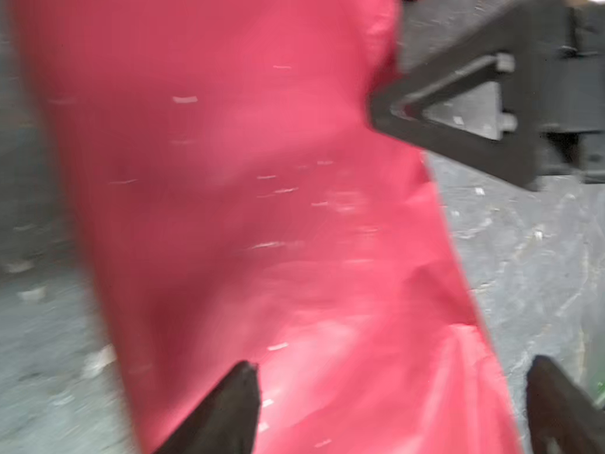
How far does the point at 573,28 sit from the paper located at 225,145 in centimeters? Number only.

13.3

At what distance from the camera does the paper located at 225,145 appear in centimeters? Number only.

14.8

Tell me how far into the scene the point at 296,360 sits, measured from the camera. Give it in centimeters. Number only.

15.6

